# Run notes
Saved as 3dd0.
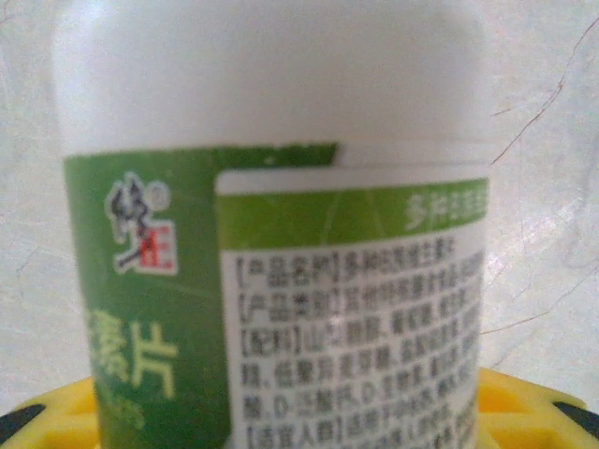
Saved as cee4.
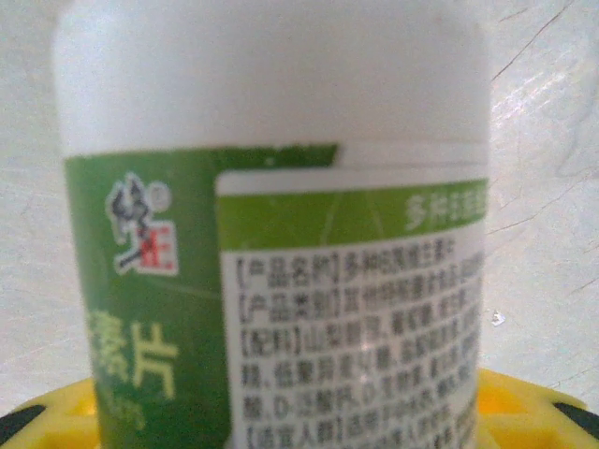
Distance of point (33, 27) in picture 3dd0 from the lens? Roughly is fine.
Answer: Around 11 cm
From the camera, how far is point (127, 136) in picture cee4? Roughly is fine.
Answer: Around 5 cm
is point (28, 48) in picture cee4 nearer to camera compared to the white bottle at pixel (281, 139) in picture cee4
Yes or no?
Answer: No
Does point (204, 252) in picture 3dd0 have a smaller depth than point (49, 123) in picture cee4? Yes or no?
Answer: Yes
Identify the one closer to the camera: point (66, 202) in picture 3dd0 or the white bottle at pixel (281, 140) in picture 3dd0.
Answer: The white bottle at pixel (281, 140) in picture 3dd0
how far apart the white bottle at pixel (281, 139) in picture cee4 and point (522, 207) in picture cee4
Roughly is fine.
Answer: Around 12 cm
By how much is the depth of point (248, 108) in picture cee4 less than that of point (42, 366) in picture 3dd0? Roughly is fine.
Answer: 9 cm
